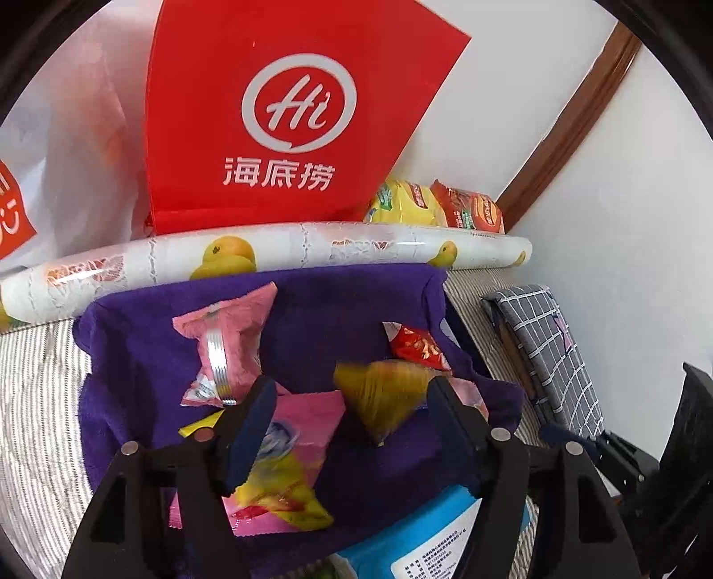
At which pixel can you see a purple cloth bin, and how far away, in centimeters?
(356, 303), 26.6 centimeters

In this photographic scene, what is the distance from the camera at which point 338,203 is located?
0.846ft

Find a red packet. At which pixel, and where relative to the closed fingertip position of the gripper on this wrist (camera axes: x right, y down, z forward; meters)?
[416, 345], offset (0.057, -0.004, 0.101)

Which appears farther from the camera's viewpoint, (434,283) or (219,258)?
(434,283)

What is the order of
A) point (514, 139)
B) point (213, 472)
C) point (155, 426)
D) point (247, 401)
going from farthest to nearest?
1. point (514, 139)
2. point (155, 426)
3. point (247, 401)
4. point (213, 472)

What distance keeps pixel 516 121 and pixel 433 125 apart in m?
0.212

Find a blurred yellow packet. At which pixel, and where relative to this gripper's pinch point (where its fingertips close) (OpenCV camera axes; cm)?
(383, 397), offset (1.9, 1.6, 2.3)

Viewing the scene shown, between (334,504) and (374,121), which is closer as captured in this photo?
(334,504)

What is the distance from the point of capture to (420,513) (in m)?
0.134

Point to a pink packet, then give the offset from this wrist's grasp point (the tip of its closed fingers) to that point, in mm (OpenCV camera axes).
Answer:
(227, 337), offset (-71, -19, 16)

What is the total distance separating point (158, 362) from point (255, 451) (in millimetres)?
134

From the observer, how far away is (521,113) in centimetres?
35.0

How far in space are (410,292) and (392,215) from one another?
0.108 m

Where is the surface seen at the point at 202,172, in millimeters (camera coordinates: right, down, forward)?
(-117, -108, 172)

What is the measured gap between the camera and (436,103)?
30.6 centimetres

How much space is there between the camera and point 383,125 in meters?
0.192

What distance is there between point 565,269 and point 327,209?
57.5 centimetres

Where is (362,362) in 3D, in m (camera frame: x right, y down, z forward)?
(0.010, 0.046, 0.239)

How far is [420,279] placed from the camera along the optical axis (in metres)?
0.291

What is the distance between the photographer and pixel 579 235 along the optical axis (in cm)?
44.4

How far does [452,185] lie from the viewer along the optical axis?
1.576ft

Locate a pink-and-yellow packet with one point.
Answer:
[284, 468]
